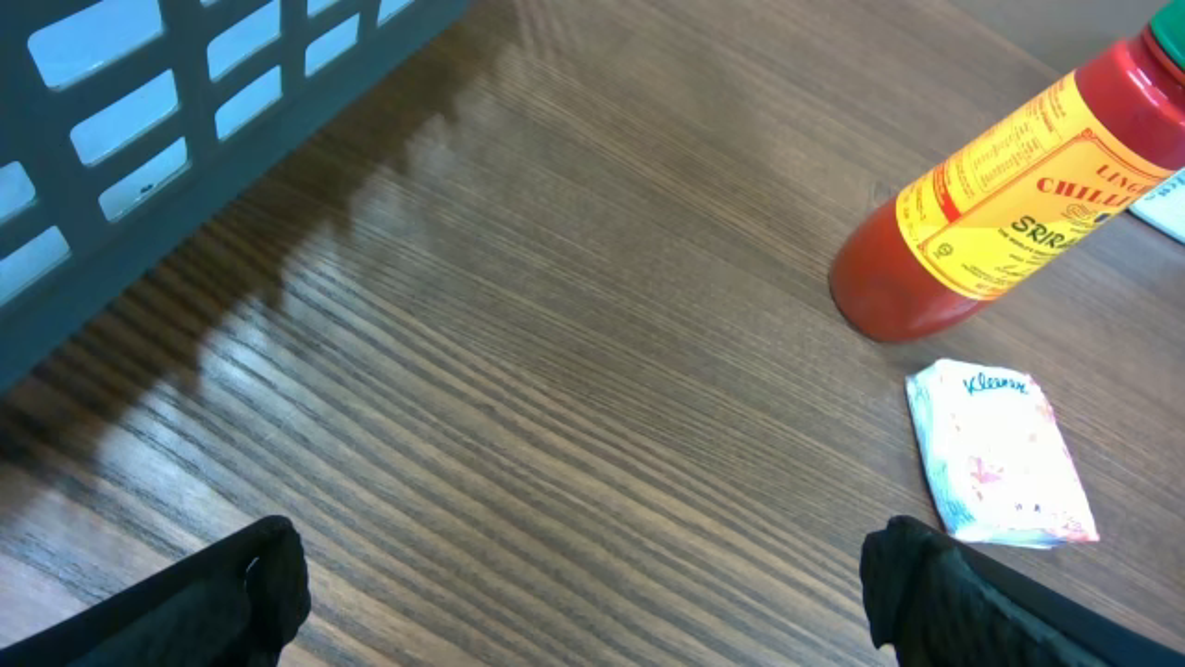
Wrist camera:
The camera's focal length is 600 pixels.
If the hand sits mid-frame, which side of it, right or left, has less room to spare because of the soft squarish Kleenex pack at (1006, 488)?
A: left
B: right
B
To centre the soft squarish Kleenex pack, which direction would be productive to pan, left or right?
A: left
B: right
B
Looking at this photo directly, which side of the picture is the bottle at (1084, 149) on, left or right?
A: left
B: right
B
